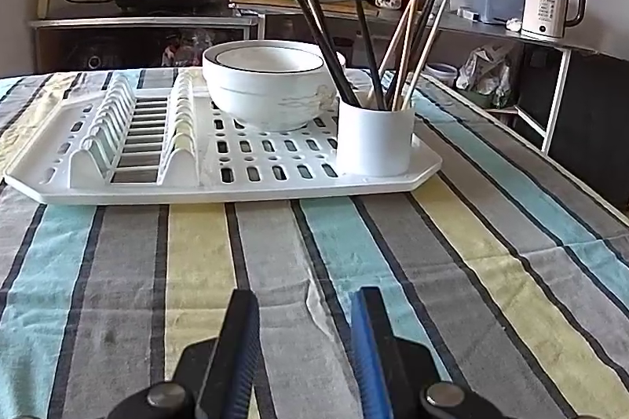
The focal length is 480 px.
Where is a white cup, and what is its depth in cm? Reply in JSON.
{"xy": [377, 139], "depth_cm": 40.7}
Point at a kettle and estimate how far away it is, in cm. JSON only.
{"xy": [546, 1], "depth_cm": 132.4}
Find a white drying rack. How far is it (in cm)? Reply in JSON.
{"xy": [119, 146], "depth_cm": 44.6}
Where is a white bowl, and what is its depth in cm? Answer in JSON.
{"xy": [268, 82], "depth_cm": 45.5}
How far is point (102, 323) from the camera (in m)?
0.249
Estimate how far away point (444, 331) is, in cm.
26.8
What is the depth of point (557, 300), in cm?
29.6
